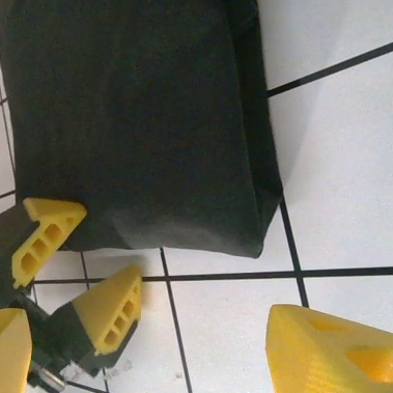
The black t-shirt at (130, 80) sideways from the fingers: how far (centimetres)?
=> left by 0.8
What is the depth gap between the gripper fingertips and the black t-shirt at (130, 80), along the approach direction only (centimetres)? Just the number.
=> 18.2
